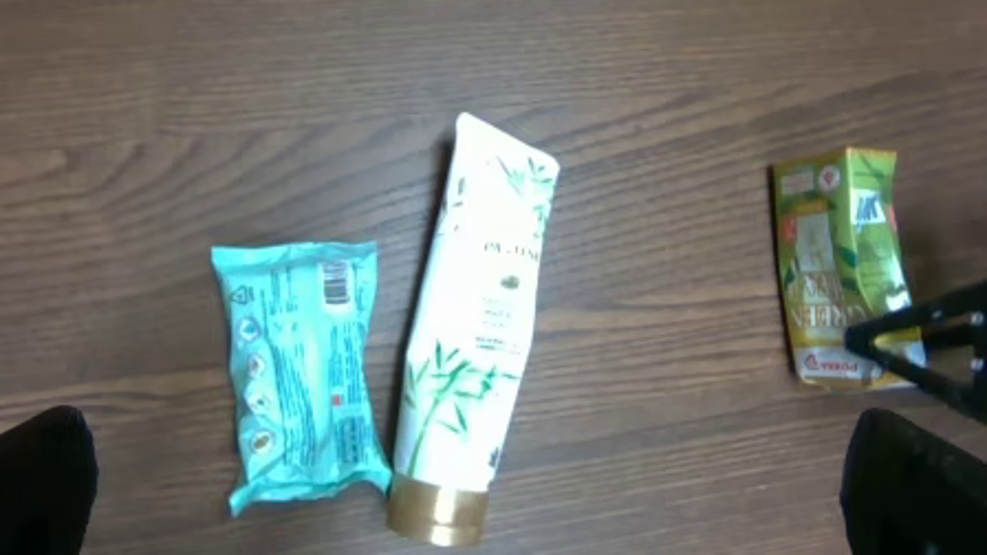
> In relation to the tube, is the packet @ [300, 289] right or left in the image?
Left.
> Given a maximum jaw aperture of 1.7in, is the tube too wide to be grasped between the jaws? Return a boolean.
True
